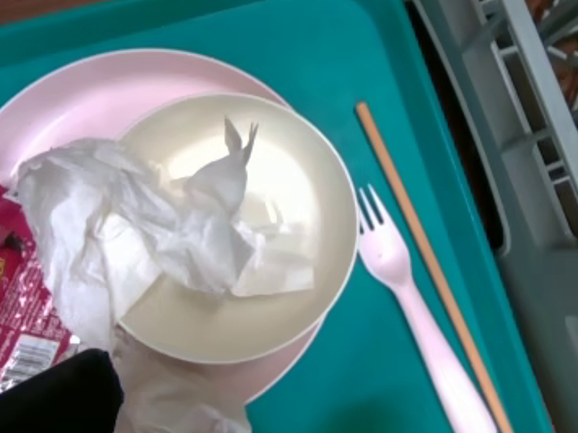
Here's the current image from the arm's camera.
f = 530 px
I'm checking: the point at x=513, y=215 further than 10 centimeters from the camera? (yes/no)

yes

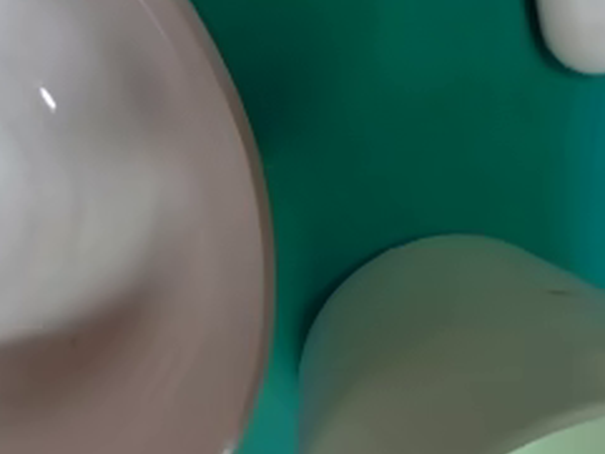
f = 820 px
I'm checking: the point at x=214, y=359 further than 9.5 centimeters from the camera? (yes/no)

yes

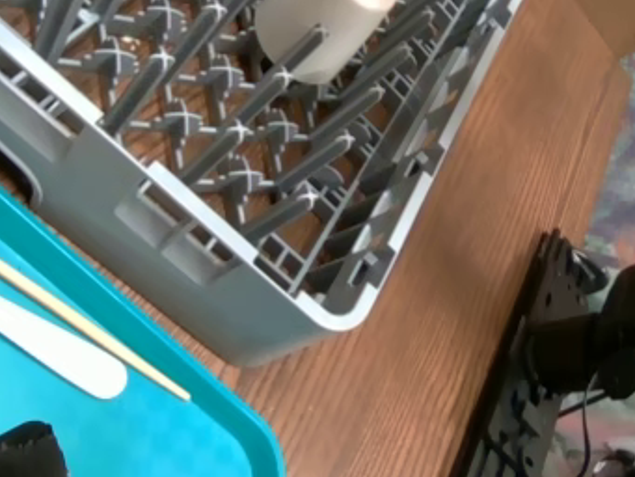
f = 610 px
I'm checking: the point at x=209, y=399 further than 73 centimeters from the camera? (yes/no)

no

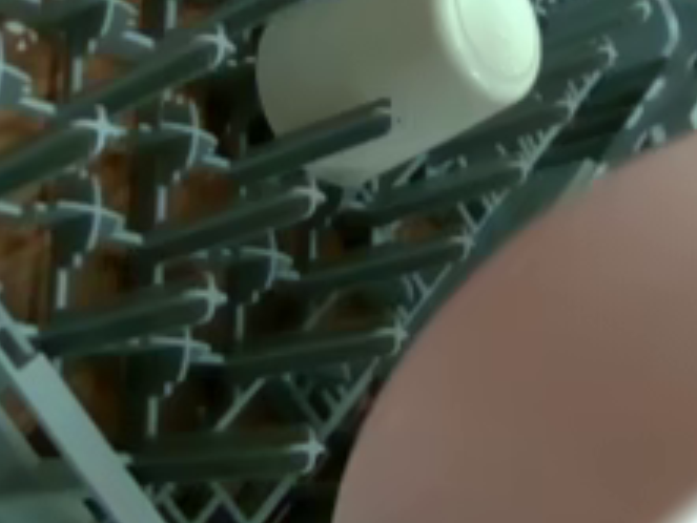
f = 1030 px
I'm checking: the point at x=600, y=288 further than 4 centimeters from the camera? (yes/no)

yes

